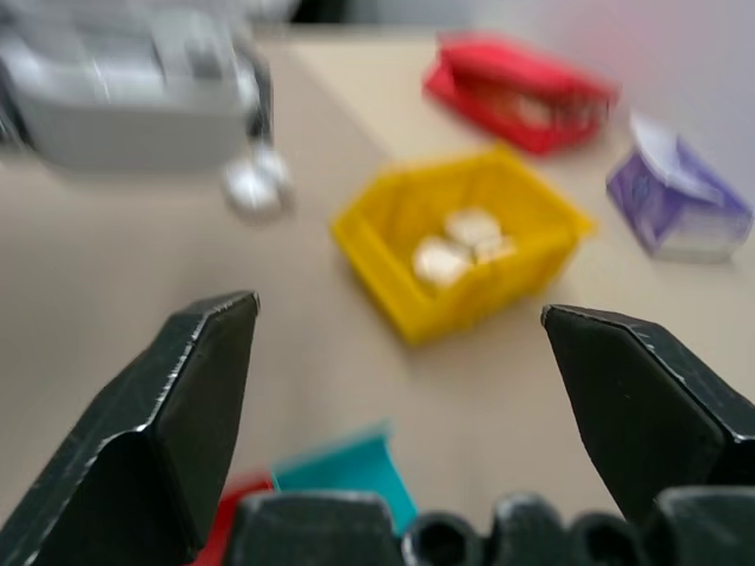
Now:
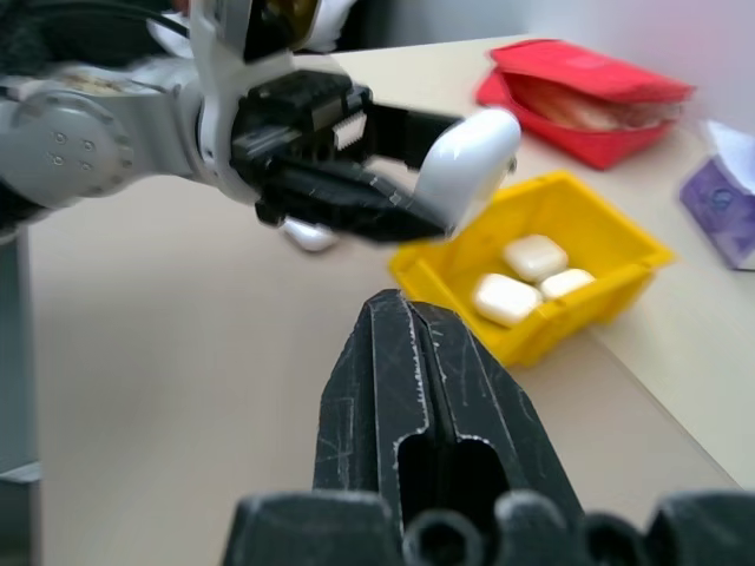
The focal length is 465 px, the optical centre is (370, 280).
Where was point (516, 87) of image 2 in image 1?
[462, 78]
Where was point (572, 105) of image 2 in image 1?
[513, 99]
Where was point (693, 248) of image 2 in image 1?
[617, 235]
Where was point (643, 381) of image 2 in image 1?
hidden
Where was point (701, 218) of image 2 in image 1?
[625, 209]
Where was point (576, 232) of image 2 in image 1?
[511, 208]
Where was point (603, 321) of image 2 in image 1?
[533, 291]
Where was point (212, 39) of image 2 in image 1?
out of view
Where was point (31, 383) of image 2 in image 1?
out of view
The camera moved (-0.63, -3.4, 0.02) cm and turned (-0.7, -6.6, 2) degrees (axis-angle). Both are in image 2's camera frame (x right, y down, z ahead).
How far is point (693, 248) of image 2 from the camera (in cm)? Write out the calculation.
In image 1: (617, 235)
Lens distortion: small
With the camera's turn undone = (617, 235) rotated by (0.7, 6.6, -2) degrees = (689, 216)
Shift in y = 216 − 248 = -32 px
Pixels from centre = 216 − 280 = -64 px
Depth = (focal length × move down − pixels from centre × move ahead) ÷ shift = (465 × (-3.4) − (-64) × 0.02) ÷ (-32) = (-1581 − (-1.28)) ÷ (-32) = -1579.72 ÷ (-32) = 49.4 cm
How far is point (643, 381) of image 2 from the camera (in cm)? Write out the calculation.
In image 1: hidden, so can't triangulate
Depth ≈ 35.1 cm
